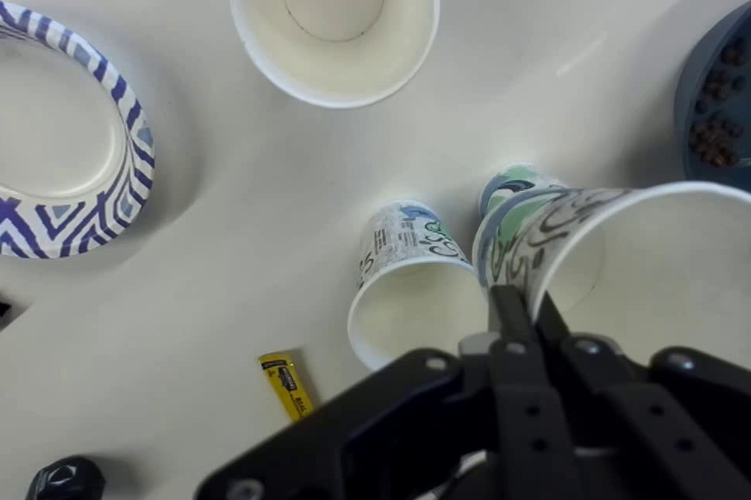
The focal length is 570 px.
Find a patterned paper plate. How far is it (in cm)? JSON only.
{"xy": [33, 131], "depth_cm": 35.5}
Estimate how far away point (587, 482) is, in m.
0.089
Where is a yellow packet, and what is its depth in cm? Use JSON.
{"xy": [278, 364], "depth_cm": 46.9}
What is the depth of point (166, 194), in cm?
38.9
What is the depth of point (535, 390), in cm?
10.4
